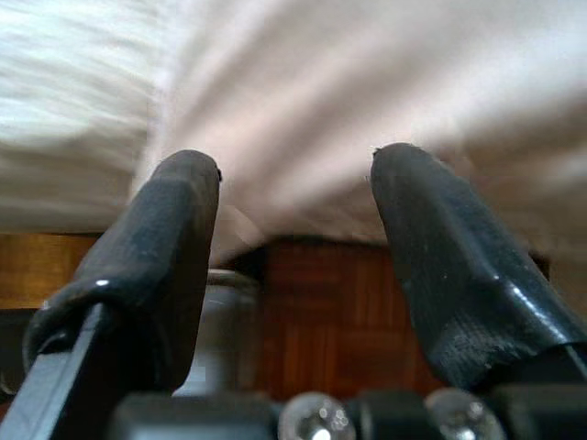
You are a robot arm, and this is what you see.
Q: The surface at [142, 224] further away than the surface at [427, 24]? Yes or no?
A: No
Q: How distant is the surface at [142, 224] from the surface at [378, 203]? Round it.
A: Estimated: 0.06 metres.
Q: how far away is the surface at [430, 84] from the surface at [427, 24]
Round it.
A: About 0.02 metres.
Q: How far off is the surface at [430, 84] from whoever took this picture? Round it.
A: Somewhere near 0.12 metres.
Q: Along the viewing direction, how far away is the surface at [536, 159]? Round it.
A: Maybe 0.12 metres.
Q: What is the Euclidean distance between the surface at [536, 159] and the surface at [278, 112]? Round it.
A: Straight line: 0.09 metres.
